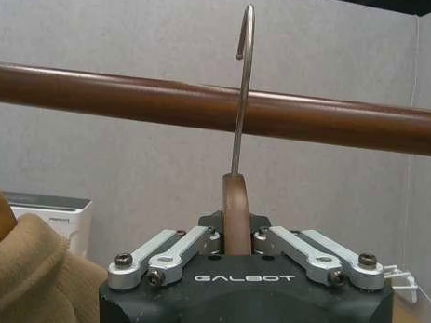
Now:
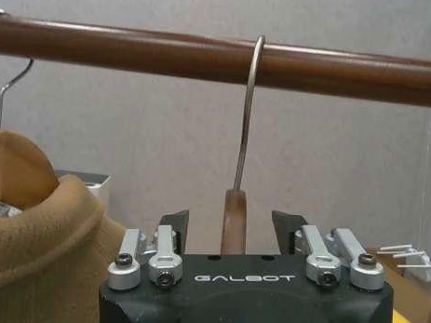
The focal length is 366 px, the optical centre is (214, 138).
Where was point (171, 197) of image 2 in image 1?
[155, 221]
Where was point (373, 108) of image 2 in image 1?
hidden
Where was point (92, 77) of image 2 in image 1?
hidden
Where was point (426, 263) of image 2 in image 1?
[411, 284]
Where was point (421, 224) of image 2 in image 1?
[405, 245]
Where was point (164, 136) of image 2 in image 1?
[147, 159]
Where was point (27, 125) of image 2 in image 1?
[7, 148]
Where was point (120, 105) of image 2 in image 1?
[103, 128]
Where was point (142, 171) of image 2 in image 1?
[126, 195]
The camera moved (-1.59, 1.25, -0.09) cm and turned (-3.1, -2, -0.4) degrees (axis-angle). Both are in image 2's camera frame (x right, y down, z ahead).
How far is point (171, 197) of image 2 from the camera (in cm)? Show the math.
Same point in image 1: (155, 221)
Lens distortion: small
Corrected for the turn = (155, 221) rotated by (3.1, 2, 0.4) degrees = (168, 200)
Disparity in x = 168 - 171 = -3 px, too small to triangulate
Depth by eye: about 181.9 cm
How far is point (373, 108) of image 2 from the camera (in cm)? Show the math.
Same point in image 1: hidden, so can't triangulate
Depth by eye: about 190.5 cm
